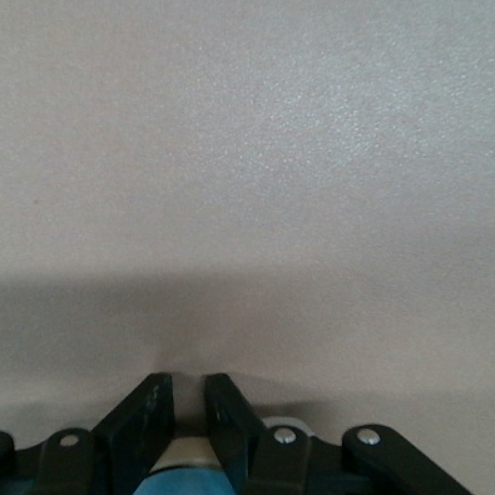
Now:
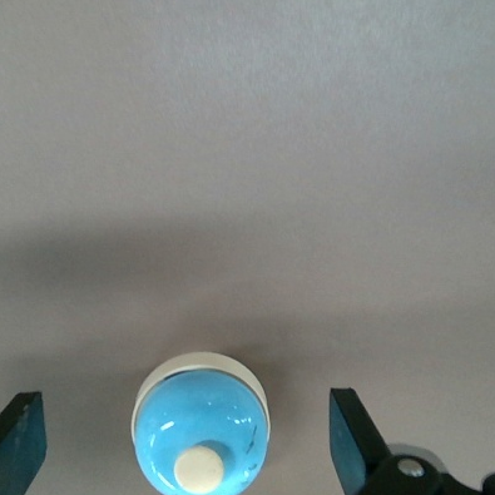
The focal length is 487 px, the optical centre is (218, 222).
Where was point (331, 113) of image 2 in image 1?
[413, 102]
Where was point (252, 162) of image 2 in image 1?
[296, 164]
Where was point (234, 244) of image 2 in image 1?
[263, 281]
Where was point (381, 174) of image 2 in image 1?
[482, 194]
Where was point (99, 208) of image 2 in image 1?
[75, 215]
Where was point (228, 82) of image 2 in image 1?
[270, 50]
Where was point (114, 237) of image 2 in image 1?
[92, 257]
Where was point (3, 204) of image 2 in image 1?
out of view
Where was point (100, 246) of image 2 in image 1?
[72, 269]
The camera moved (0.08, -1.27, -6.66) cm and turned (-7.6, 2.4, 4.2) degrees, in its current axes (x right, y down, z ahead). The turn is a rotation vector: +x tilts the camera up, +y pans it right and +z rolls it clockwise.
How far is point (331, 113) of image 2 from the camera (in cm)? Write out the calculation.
Match in image 1: (413, 102)
Lens distortion: small
With the camera's turn undone = (413, 102) rotated by (7.6, -2.4, -4.2) degrees = (386, 19)
Disparity in y = 19 - 113 = -94 px
Pixels from centre = 19 - 222 = -203 px
Depth = (focal length * move down - pixels from centre * move ahead) / disparity = (487 * (-1.27) - (-203) * (-6.66)) / (-94) = (-618.49 - 1351.98) / (-94) = -1970.47 / (-94) = 21.0 cm
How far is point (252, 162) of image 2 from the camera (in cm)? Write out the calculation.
Match in image 1: (296, 164)
Lens distortion: small
With the camera's turn undone = (296, 164) rotated by (7.6, -2.4, -4.2) degrees = (270, 93)
Disparity in y = 93 - 162 = -69 px
Pixels from centre = 93 - 222 = -129 px
Depth = (focal length * move down - pixels from centre * move ahead) / disparity = (487 * (-1.27) - (-129) * (-6.66)) / (-69) = (-618.49 - 859.14) / (-69) = -1477.63 / (-69) = 21.4 cm
